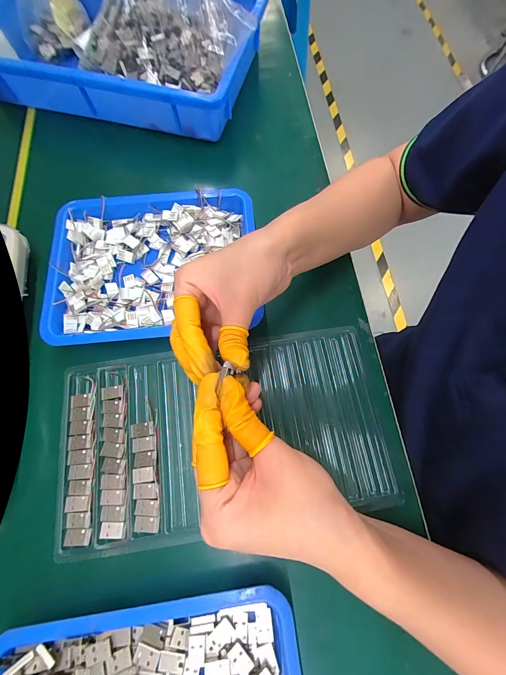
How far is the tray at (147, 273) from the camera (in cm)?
31.2
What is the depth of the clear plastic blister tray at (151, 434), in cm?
26.9
